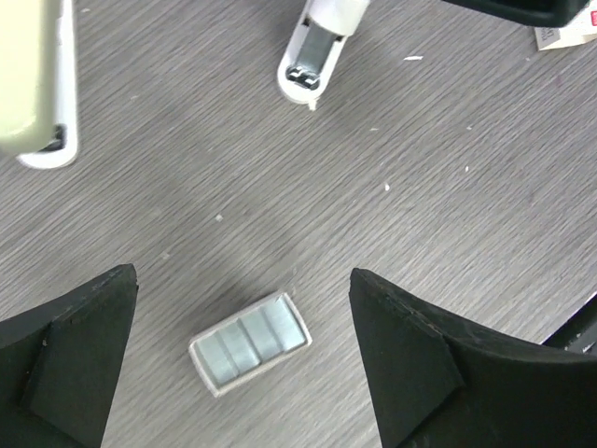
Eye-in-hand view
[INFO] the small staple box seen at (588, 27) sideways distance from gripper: Right: 193 mm
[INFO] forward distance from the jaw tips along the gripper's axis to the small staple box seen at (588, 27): 145 mm
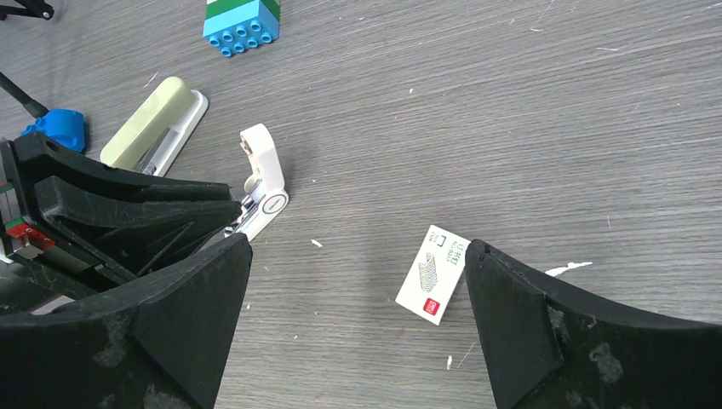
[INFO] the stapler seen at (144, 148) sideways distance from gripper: Left: 196 mm
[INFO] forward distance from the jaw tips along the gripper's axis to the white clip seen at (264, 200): 98 mm
